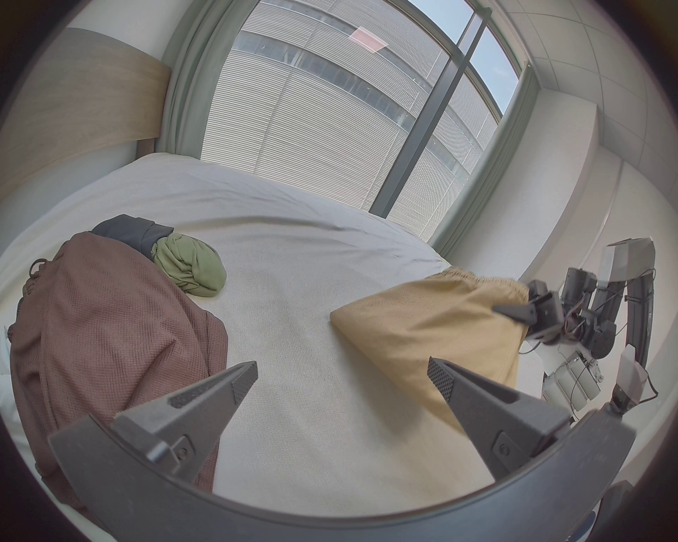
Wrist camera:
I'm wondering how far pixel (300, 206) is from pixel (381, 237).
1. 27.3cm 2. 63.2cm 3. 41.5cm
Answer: 3.
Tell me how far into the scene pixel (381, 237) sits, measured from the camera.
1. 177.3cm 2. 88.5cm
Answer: 2.
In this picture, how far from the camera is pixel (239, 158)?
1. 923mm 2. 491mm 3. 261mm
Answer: 1.
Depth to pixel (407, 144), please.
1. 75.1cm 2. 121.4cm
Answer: 2.
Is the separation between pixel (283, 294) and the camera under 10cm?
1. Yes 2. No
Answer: 2.
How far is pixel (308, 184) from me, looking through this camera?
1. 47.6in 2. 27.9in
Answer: 1.
